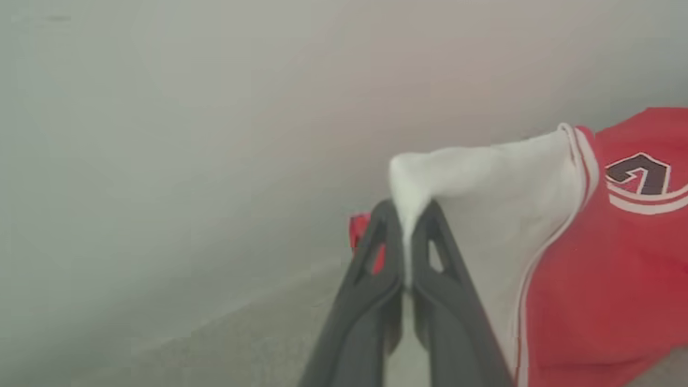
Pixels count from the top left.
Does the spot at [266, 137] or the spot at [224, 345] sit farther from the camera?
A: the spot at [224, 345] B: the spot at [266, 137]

B

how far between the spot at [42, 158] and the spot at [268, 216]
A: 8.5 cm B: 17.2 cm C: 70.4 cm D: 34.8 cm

B

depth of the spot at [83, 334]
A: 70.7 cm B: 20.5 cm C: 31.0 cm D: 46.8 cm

D

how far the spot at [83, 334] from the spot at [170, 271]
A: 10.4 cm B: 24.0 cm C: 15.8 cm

A

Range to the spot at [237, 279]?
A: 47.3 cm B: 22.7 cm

A

